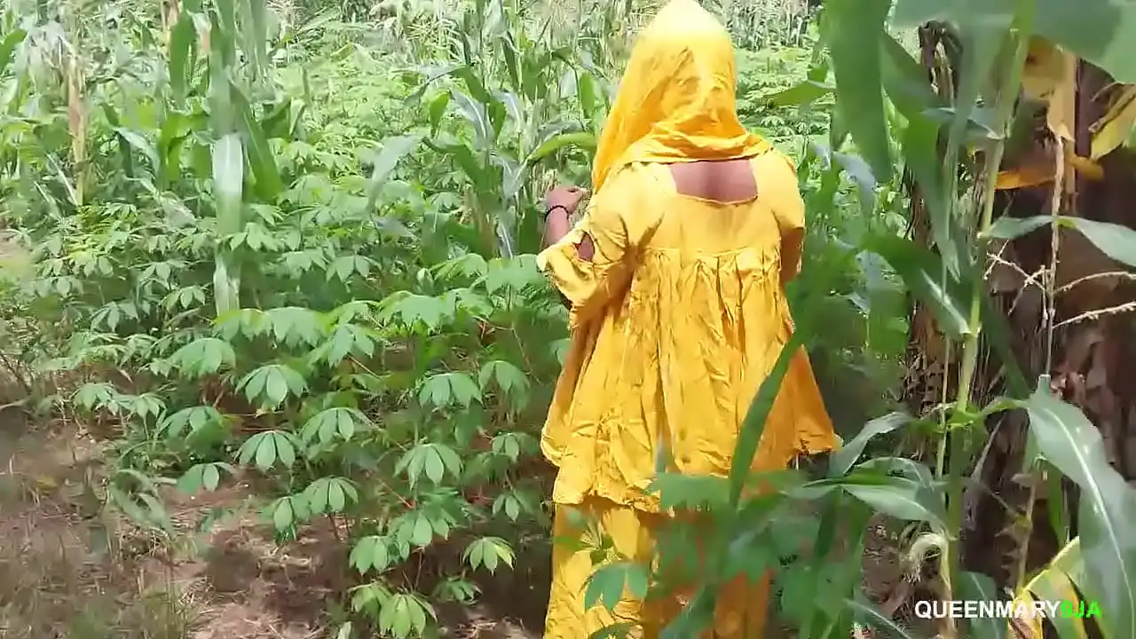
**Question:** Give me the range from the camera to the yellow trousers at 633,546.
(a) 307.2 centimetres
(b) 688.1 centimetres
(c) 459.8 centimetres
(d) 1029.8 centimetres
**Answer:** (a)

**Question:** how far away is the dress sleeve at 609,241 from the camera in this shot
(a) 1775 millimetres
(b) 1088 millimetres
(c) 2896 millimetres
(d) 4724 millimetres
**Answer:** (c)

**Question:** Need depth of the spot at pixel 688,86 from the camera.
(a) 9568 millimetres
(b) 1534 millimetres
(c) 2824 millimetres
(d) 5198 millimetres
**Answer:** (c)

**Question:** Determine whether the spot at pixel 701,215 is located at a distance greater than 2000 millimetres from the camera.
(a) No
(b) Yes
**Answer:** (b)

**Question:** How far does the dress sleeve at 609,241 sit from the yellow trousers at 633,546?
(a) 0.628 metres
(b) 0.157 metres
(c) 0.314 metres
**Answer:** (a)

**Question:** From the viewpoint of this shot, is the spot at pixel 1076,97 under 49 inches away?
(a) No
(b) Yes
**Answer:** (a)

